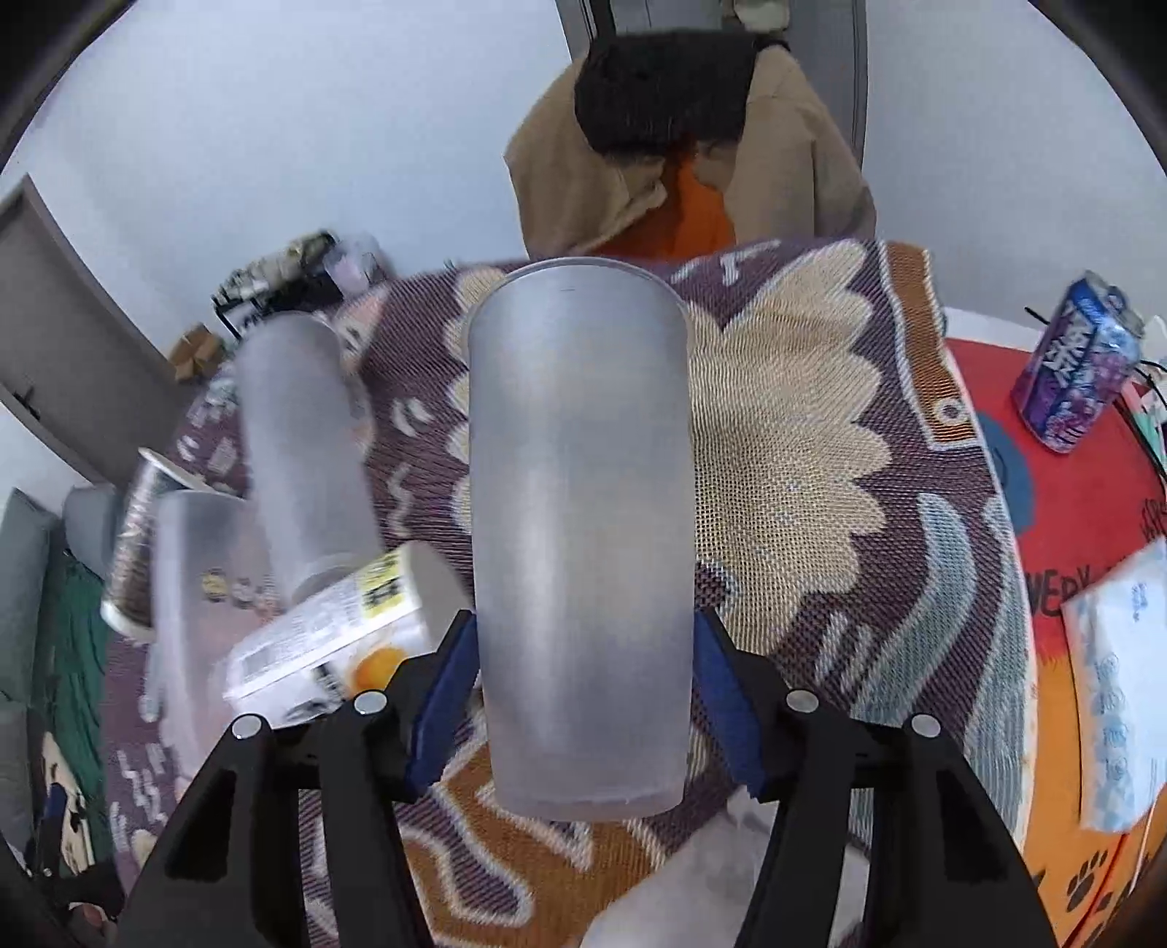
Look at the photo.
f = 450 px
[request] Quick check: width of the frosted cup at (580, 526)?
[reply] 5.8 centimeters
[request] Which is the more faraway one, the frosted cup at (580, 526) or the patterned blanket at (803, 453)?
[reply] the patterned blanket
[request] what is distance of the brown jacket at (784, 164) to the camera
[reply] 38.8 centimeters
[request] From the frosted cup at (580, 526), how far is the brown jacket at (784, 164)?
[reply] 55.7 centimeters
